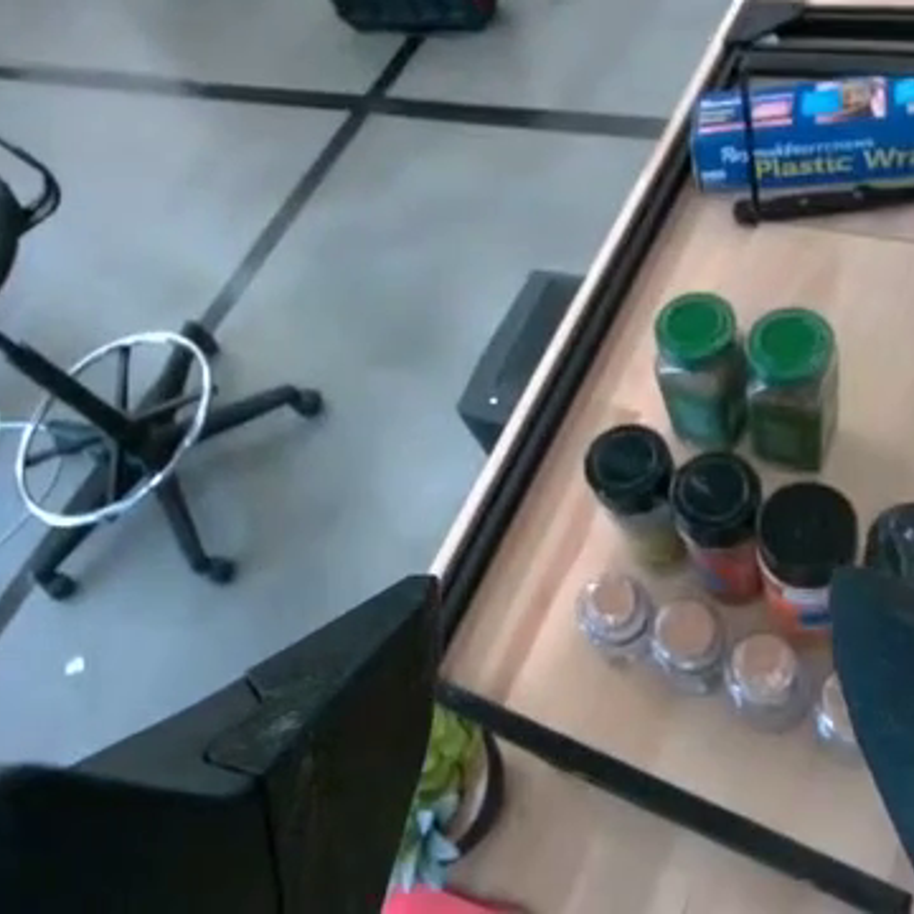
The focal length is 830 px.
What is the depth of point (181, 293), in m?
2.140
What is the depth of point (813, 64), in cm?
70.9
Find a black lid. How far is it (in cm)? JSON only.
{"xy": [806, 521], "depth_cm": 36.6}
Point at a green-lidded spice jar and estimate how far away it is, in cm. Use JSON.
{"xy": [788, 341], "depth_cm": 41.9}
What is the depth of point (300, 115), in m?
2.408
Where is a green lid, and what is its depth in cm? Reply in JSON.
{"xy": [696, 316], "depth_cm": 44.3}
